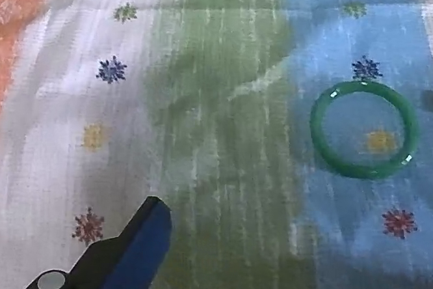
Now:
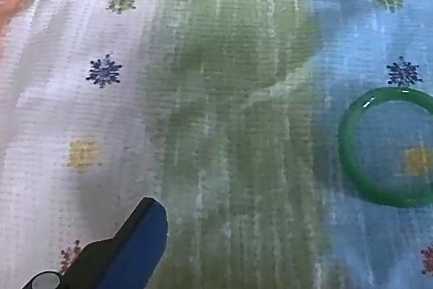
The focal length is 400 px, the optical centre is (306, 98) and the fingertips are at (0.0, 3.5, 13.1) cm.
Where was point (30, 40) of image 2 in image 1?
[44, 44]
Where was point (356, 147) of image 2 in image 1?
[325, 130]
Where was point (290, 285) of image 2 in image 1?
[270, 242]
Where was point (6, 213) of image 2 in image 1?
[25, 189]
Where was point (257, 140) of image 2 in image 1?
[240, 124]
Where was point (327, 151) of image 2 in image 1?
[300, 133]
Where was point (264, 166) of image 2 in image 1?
[248, 146]
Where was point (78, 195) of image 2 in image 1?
[90, 170]
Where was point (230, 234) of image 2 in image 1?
[220, 200]
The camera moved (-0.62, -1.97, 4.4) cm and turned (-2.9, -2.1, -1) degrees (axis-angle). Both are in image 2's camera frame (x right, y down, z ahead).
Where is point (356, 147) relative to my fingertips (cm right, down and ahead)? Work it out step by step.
In image 1: (325, 130)
Lens distortion: small
With the camera's turn undone = (325, 130) rotated by (2.9, 2.1, 1) degrees = (339, 110)
Shift in y = 110 - 147 = -37 px
Pixels from centre = 110 - 98 = 12 px
Depth = (focal length * move down - pixels from centre * move ahead) / shift = (400 * (-1.97) - 12 * 4.4) / (-37) = (-788 - 52.8) / (-37) = -840.8 / (-37) = 22.7 cm
Right of the camera = (x - centre x) * depth / focal length = (356 - 306) * 22.7 / 400 = 2.8 cm
Down from the camera = (y - centre y) * depth / focal length = (147 - 98) * 22.7 / 400 = 2.8 cm
From the fingertips = (right, down, depth) - fingertips = (2.8, 2.8, 22.7) - (0.0, 3.5, 13.1) = (2.8, -0.7, 9.6) cm
Between the fingers? no
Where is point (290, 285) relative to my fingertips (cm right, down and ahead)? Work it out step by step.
In image 1: (270, 242)
Lens distortion: too large to triangulate
Depth by eye ~ 17.9 cm
Right of the camera ~ -0.8 cm
Down from the camera ~ 9.0 cm
From the fingertips = (right, down, depth) - fingertips = (-0.8, 9.0, 17.9) - (0.0, 3.5, 13.1) = (-0.8, 5.5, 4.8) cm
Between the fingers? no
